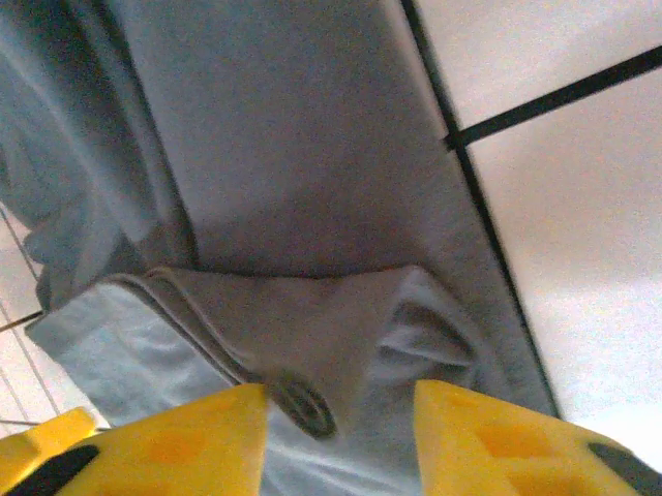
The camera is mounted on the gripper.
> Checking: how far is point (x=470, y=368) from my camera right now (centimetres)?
11.7
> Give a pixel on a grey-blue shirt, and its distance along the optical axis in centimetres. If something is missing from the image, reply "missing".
(x=291, y=155), 12.9cm
